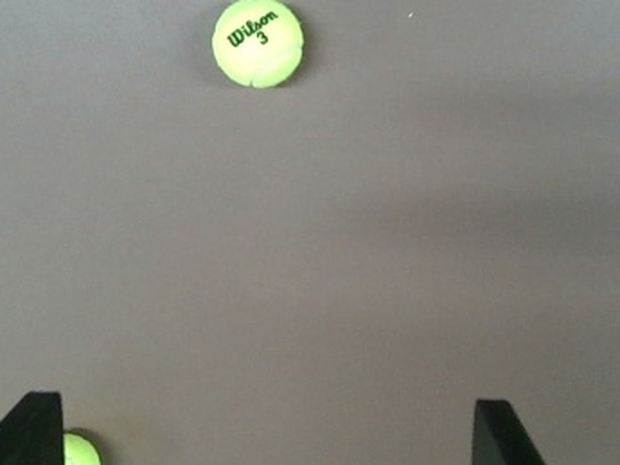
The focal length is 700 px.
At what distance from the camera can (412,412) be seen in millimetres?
652

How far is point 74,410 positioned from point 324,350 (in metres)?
0.240

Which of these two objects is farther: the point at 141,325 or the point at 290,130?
the point at 141,325

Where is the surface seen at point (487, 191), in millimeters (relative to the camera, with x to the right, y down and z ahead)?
(151, -36, 591)

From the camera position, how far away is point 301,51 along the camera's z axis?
0.526m

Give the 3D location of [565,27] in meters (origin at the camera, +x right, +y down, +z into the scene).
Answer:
(0.207, -0.166, 0.551)

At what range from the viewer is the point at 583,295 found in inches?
24.26

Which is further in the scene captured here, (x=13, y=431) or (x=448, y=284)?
(x=448, y=284)

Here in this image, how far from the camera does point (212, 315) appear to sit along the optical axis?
2.068 feet

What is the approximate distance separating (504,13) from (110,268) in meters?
0.399

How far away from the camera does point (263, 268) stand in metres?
0.616

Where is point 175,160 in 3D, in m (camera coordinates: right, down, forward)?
(-0.115, -0.062, 0.591)

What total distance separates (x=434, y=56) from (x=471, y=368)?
0.281m

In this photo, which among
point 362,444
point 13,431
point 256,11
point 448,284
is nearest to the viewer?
point 13,431

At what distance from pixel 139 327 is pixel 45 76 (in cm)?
23.4

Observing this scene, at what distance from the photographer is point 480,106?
571 mm

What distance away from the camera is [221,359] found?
2.107 ft

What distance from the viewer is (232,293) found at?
0.624 m

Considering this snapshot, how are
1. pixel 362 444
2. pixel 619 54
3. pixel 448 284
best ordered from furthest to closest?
pixel 362 444 > pixel 448 284 > pixel 619 54

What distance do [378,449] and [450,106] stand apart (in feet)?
1.061

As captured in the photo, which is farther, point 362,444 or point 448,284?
point 362,444

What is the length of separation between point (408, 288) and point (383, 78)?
18.5 cm

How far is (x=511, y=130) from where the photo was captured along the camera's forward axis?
0.576 metres
